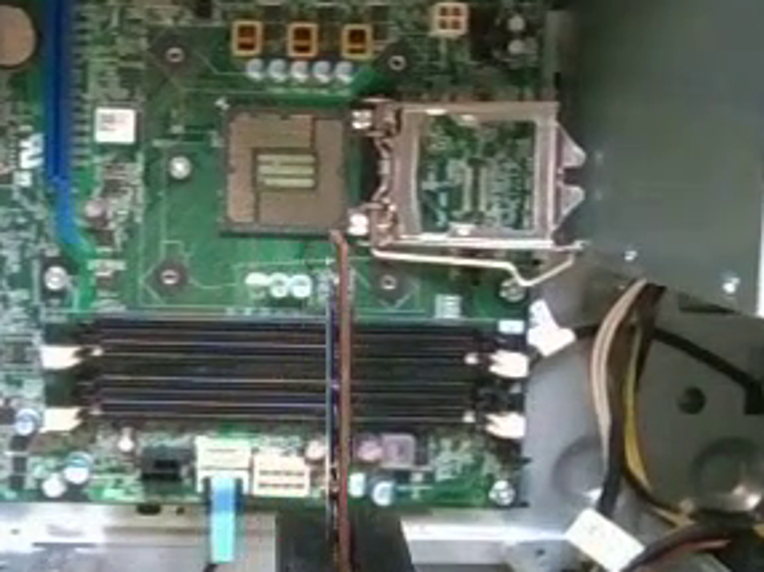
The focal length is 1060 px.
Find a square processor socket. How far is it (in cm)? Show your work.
Position in the image: (281, 151)
Opposite edges: (285, 110), (285, 233)
Size in pixels = 233 - 110 = 123 px
Physical size: about 4.2 cm
Distance = focal length * physical size / size in pixels = 1060 * 4.2 / 123 = 36.2 cm
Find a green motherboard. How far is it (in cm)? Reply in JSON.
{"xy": [81, 209], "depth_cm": 36.1}
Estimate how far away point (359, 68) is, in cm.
35.8
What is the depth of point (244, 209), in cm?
36.2
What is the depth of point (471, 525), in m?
0.39
